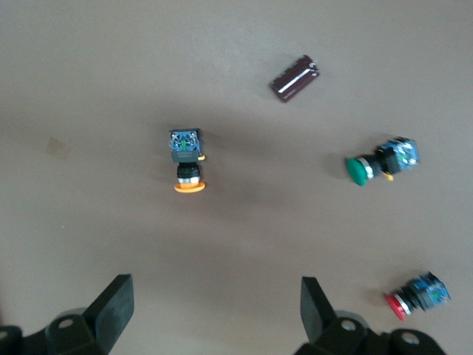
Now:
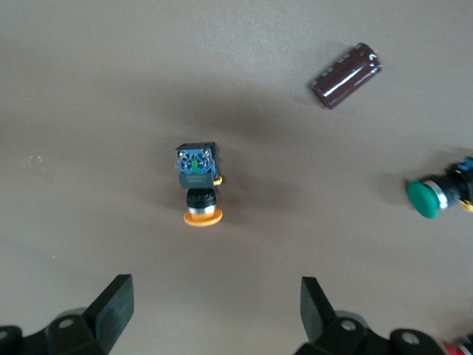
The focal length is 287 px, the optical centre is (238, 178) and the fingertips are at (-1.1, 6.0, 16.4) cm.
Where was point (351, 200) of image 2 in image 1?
[305, 175]
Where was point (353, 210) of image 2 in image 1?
[307, 183]
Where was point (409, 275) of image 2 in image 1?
[353, 237]
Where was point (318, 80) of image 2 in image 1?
[276, 81]
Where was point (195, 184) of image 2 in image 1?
[184, 159]
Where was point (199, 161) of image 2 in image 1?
[187, 141]
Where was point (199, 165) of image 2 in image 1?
[187, 144]
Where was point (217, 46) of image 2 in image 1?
[201, 55]
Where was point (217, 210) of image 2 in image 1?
[201, 181]
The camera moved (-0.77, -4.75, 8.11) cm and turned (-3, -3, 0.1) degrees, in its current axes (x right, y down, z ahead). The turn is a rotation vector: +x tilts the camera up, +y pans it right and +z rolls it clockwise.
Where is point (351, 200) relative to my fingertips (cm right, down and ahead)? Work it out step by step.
Same point in image 1: (305, 175)
Lens distortion: small
Without the rotation = (305, 175) rotated by (3, 3, -0.1) degrees = (321, 160)
Disparity in y = 160 - 200 = -40 px
Pixels from centre = 160 - 178 = -18 px
Depth = (focal length * move down - pixels from centre * move ahead) / disparity = (287 * (-4.75) - (-18) * 8.11) / (-40) = (-1363.25 - (-145.98)) / (-40) = -1217.27 / (-40) = 30.4 cm
Right of the camera = (x - centre x) * depth / focal length = (351 - 238) * 30.4 / 287 = 12.0 cm
Down from the camera = (y - centre y) * depth / focal length = (200 - 178) * 30.4 / 287 = 2.3 cm
Offset = (right, down, depth) - fingertips = (12.0, 2.3, 30.4) - (-1.1, 6.0, 16.4) = (13.1, -3.7, 14.0) cm
Between the fingers? no
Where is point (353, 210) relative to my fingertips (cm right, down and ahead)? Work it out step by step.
Same point in image 1: (307, 183)
Lens distortion: small
Without the rotation = (307, 183) rotated by (3, 3, -0.1) degrees = (323, 168)
Disparity in y = 168 - 210 = -42 px
Pixels from centre = 168 - 178 = -10 px
Depth = (focal length * move down - pixels from centre * move ahead) / disparity = (287 * (-4.75) - (-10) * 8.11) / (-42) = (-1363.25 - (-81.1)) / (-42) = -1282.15 / (-42) = 30.5 cm
Right of the camera = (x - centre x) * depth / focal length = (353 - 238) * 30.5 / 287 = 12.2 cm
Down from the camera = (y - centre y) * depth / focal length = (210 - 178) * 30.5 / 287 = 3.4 cm
Offset = (right, down, depth) - fingertips = (12.2, 3.4, 30.5) - (-1.1, 6.0, 16.4) = (13.3, -2.6, 14.1) cm
Between the fingers? no
